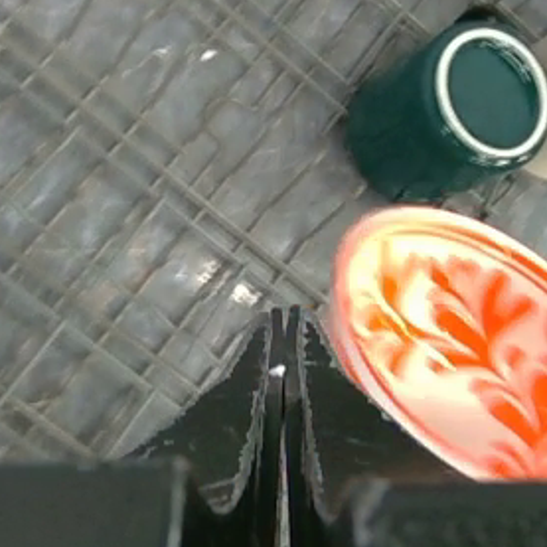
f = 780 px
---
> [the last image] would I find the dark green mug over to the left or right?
Right.
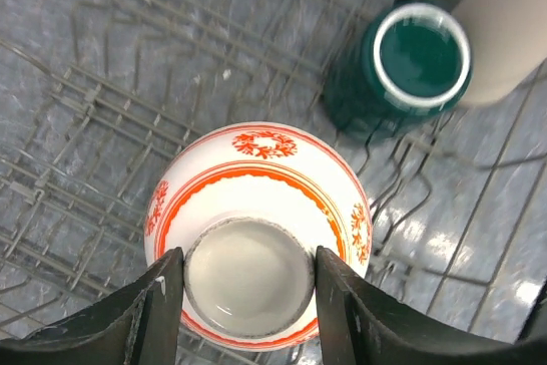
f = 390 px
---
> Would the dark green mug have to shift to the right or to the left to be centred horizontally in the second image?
Left.
